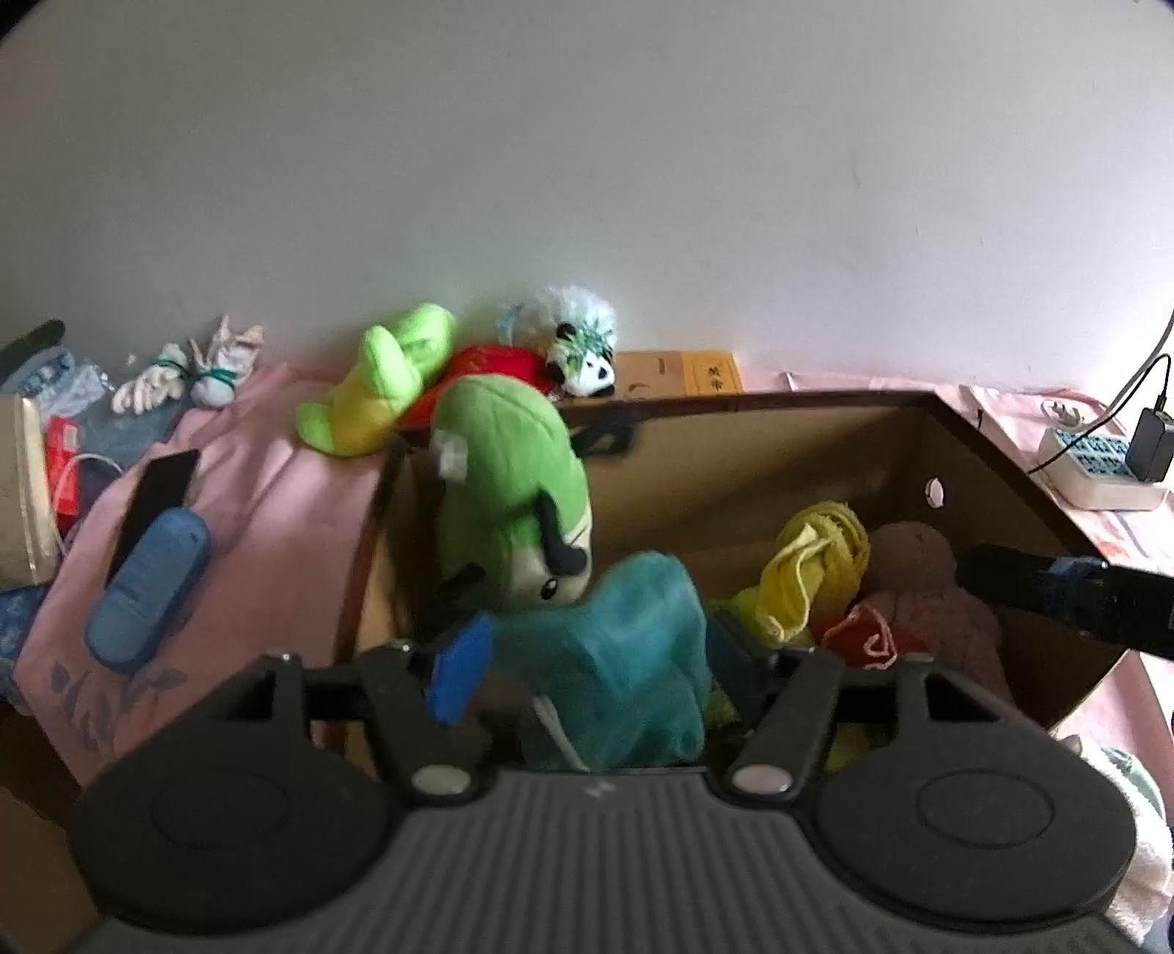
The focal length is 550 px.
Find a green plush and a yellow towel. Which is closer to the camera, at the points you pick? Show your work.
Green plush: pixel (515, 511), depth ~ 20.5 cm
Yellow towel: pixel (817, 568), depth ~ 24.8 cm
Compare the depths: 20.5 < 24.8
Answer: green plush
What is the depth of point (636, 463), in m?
0.29
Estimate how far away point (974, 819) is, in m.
0.04
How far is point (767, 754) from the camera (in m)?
0.07
